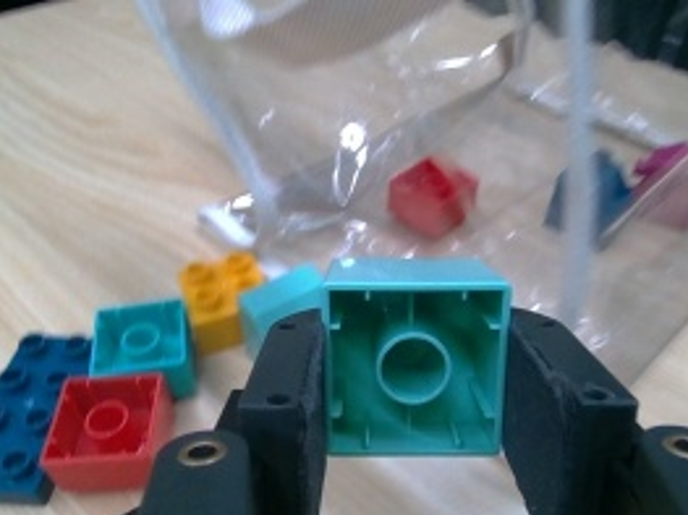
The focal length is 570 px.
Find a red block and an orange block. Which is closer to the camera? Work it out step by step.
Red block: at (113, 414), depth ≈ 18.3 cm
Orange block: at (213, 283), depth ≈ 22.7 cm
Depths: 18.3 < 22.7
Closer: red block
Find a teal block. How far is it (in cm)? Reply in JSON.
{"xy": [291, 294], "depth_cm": 20.6}
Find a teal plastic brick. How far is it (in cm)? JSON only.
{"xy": [398, 372], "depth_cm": 10.4}
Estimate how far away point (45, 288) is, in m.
0.247
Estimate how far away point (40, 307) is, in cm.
24.0
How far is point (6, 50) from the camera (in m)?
0.415
